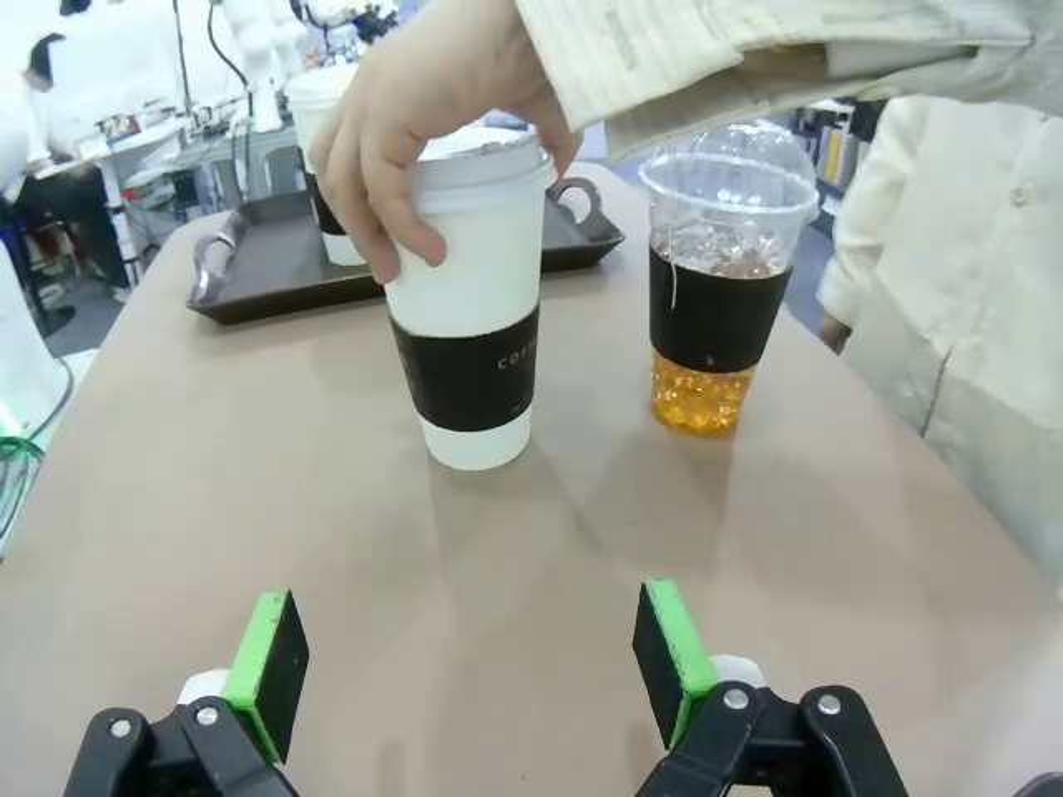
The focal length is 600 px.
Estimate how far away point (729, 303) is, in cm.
28.1
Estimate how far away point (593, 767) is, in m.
0.198
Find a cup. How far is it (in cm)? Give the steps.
Position in the image: (462, 314)
Edges: (385, 290), (538, 304)
Size in the image = sqrt((538 - 385)^2 + (304 - 290)^2) = 154 px
True size ≈ 7.1 cm
Depth = focal length * true size / size in the image = 600 * 7.1 / 154 = 27.7 cm
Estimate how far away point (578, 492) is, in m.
0.313
